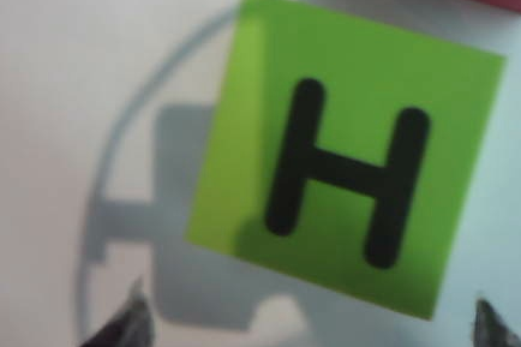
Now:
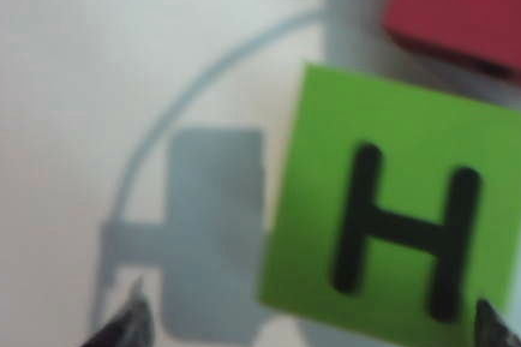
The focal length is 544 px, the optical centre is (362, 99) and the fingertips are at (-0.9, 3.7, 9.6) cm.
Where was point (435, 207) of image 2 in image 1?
[379, 149]
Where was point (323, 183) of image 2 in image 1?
[262, 121]
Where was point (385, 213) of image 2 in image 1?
[326, 153]
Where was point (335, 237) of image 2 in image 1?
[272, 178]
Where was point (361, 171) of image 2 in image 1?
[302, 109]
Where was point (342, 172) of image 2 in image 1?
[282, 110]
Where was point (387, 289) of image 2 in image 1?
[329, 234]
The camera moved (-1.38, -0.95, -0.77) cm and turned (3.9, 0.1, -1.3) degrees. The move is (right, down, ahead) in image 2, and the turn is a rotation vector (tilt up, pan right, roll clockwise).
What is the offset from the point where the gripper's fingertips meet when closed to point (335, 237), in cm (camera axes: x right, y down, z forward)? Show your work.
In image 1: (272, 178)
Lens distortion: small
Corrected for the turn = (272, 178) rotated by (-3.9, -0.1, 1.3) degrees = (268, 214)
Parallax in x = 268 - 335 = -67 px
Pixels from centre = 268 - 362 = -94 px
Depth = (focal length × move right - pixels from centre × move ahead) / parallax = (544 × (-1.38) - (-94) × (-0.77)) / (-67) = (-750.72 - 72.38) / (-67) = -823.1 / (-67) = 12.3 cm
Right of the camera = (x - centre x) × depth / focal length = (335 - 362) × 12.3 / 544 = -0.6 cm
Down from the camera = (y - centre y) × depth / focal length = (237 - 99) × 12.3 / 544 = 3.1 cm
From the fingertips = (right, down, depth) - fingertips = (-0.6, 3.1, 12.3) - (-0.9, 3.7, 9.6) = (0.3, -0.6, 2.7) cm
Is that point where the fingertips would close? no
